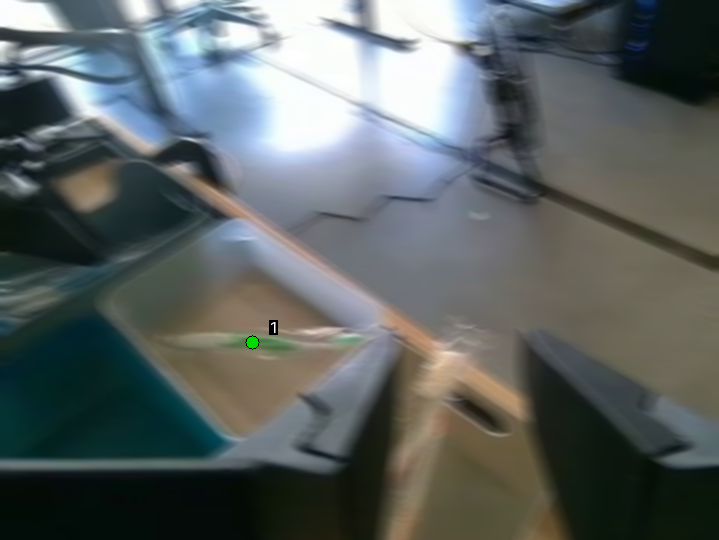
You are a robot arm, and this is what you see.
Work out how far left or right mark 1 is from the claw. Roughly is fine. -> left: 138 millimetres
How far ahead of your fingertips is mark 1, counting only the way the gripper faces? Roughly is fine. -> 246 millimetres
